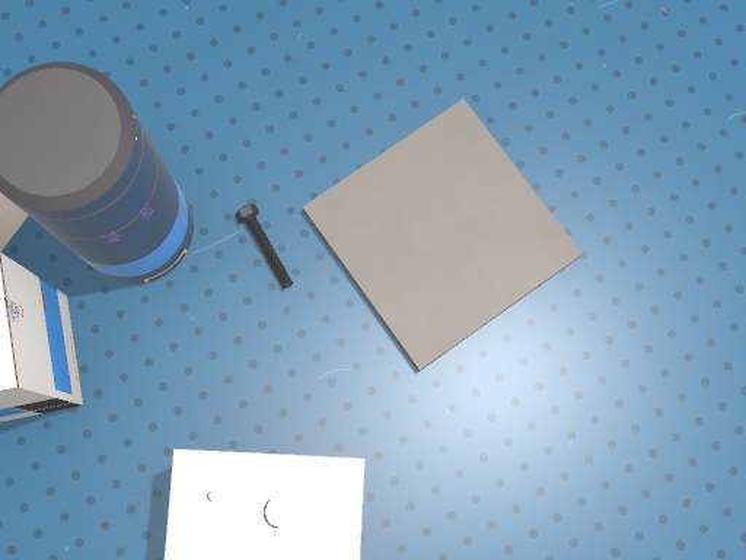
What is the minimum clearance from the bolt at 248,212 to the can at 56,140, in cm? 1.9
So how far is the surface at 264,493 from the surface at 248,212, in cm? 13.8
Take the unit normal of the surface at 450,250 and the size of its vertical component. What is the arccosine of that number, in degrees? 0
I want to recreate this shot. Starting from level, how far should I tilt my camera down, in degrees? 79
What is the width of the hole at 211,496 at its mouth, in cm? 0.4
